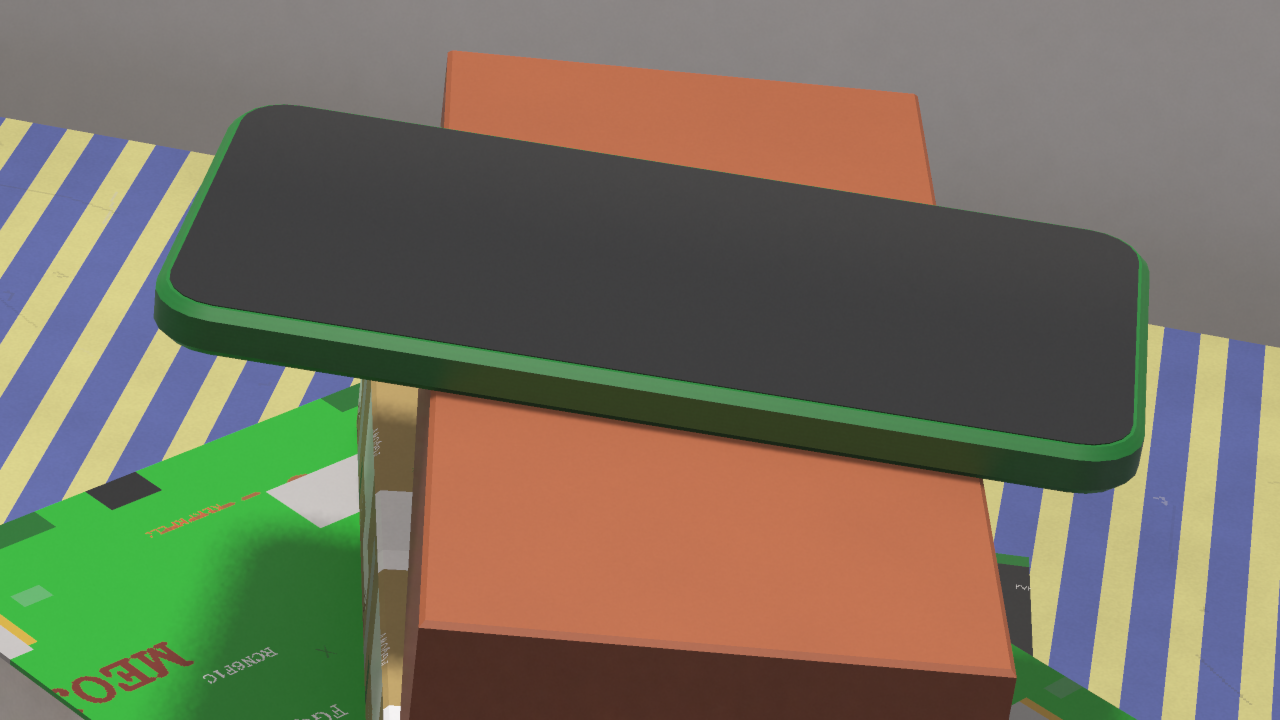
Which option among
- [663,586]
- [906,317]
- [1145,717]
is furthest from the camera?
[1145,717]

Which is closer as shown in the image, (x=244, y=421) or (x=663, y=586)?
(x=663, y=586)

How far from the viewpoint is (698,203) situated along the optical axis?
2.133 feet

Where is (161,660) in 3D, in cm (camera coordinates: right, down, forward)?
(-7.8, 4.9, 67.4)

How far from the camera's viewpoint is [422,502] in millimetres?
597

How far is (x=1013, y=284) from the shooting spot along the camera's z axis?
2.096 feet

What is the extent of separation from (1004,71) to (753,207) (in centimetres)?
34.1

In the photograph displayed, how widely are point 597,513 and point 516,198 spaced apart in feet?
0.257

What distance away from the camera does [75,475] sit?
0.862 meters

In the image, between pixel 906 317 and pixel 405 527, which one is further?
pixel 405 527

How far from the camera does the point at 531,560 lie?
0.571m

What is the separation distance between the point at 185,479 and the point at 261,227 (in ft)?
0.348

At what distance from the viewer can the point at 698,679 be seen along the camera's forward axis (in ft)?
1.837

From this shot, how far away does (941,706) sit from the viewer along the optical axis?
1.846 feet

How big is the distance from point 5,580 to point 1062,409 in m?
0.189

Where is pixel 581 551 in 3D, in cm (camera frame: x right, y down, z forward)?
(-0.8, 2.7, 57.4)

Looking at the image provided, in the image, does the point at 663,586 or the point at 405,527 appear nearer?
the point at 663,586

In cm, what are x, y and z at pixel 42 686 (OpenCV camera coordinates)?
(-9.6, 5.3, 66.5)

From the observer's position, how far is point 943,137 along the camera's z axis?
3.259 ft

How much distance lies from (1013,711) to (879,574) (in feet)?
0.390

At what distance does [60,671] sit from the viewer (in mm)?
668

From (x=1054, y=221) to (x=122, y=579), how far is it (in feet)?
1.199

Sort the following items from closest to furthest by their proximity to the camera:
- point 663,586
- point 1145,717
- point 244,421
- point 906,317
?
point 663,586, point 906,317, point 1145,717, point 244,421
